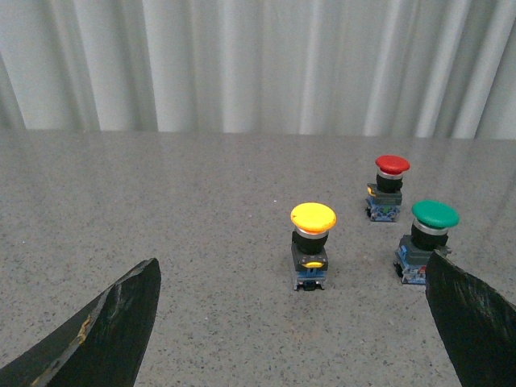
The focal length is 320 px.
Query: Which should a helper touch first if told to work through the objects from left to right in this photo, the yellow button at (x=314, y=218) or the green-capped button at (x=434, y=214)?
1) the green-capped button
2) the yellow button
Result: 2
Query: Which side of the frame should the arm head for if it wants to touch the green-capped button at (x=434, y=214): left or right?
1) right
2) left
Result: 1
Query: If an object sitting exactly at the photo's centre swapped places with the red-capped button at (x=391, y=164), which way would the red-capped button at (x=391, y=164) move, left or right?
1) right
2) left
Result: 2
